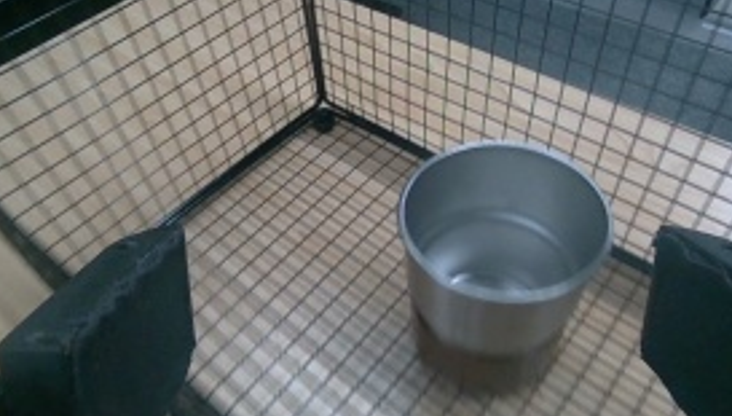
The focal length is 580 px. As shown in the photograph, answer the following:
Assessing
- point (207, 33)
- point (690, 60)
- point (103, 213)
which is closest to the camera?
point (103, 213)

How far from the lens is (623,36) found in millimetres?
1517

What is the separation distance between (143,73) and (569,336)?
37.0 centimetres

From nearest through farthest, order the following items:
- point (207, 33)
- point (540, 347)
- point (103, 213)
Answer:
1. point (540, 347)
2. point (103, 213)
3. point (207, 33)

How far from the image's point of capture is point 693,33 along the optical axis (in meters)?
1.45

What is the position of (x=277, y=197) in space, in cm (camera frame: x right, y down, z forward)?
(-5.4, -0.6, 35.5)

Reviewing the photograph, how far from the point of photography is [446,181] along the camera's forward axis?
0.836 feet

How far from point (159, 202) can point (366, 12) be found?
9.65 inches

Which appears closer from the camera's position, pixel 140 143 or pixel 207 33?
pixel 140 143

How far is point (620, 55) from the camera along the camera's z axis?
1.44 meters

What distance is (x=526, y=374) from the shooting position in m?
0.25

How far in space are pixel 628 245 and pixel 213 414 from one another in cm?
22.9

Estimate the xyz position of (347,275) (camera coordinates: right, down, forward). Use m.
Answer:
(-0.010, 0.036, 0.312)

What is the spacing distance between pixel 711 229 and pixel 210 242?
0.28 metres

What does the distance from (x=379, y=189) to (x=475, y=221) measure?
0.09 meters

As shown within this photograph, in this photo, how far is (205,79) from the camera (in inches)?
17.54

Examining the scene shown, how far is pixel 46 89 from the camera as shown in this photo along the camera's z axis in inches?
17.85

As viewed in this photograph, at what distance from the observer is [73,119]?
425 millimetres

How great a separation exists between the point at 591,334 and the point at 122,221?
0.27m

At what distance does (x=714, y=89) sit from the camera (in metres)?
1.32

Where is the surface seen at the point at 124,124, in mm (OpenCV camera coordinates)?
(-171, -59, 414)

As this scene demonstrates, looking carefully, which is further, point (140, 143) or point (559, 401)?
point (140, 143)
